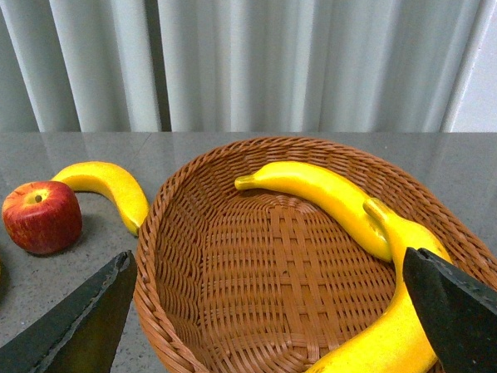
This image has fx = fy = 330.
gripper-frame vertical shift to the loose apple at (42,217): 112 mm down
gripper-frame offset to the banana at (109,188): 156 mm left, then 131 mm down, then 258 mm forward
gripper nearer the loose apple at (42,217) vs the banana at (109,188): the loose apple
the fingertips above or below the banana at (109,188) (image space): below
